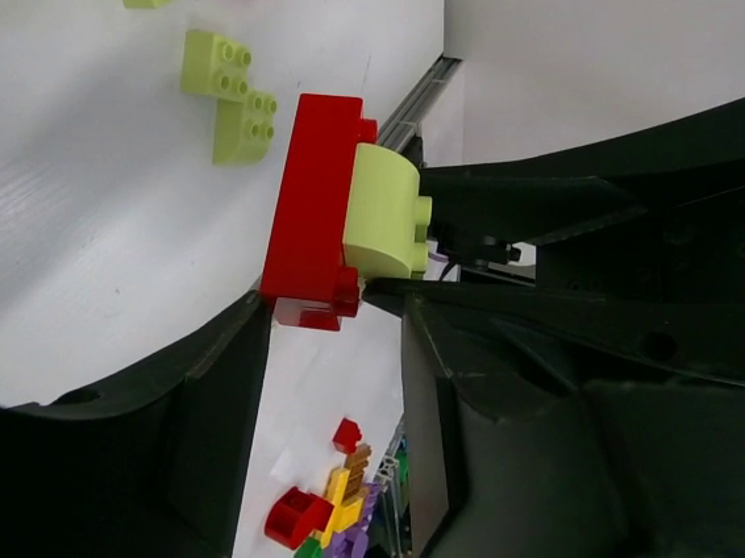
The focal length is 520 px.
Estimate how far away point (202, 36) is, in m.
0.269
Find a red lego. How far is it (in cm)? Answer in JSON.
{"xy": [308, 284], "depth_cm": 13.2}
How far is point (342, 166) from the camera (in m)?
0.144
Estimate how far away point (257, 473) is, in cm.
45.8
